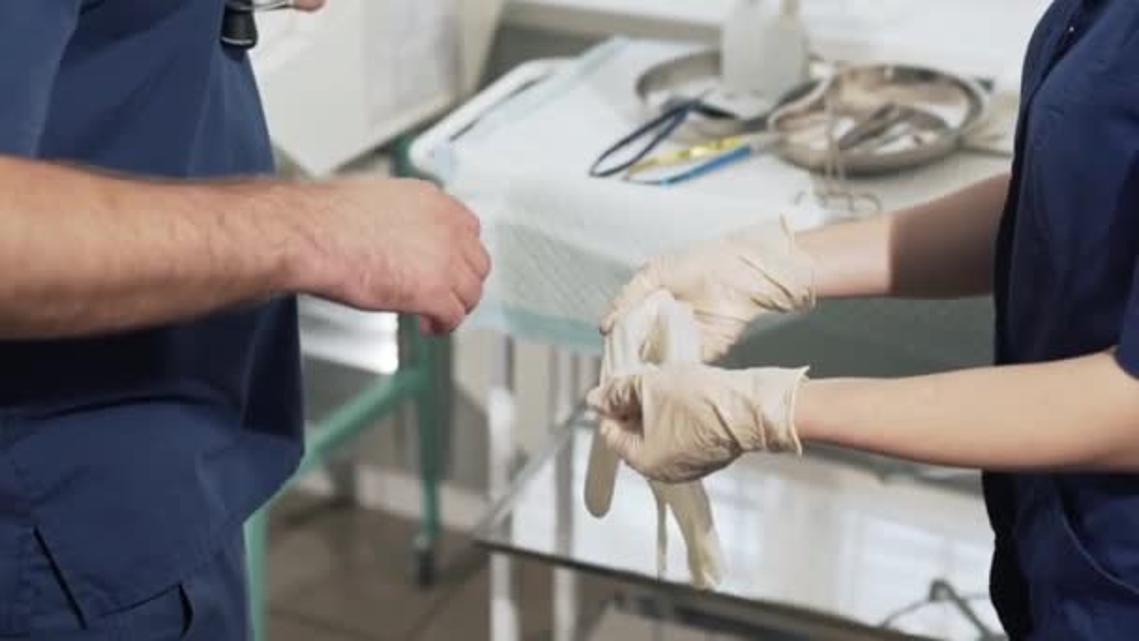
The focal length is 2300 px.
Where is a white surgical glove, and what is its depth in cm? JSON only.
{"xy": [697, 418], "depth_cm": 178.9}
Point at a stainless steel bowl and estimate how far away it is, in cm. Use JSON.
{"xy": [879, 120], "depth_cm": 234.8}
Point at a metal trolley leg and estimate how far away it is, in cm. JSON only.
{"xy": [428, 447], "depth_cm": 319.9}
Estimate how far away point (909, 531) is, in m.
2.55
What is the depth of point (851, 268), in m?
1.97
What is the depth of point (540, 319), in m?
2.34
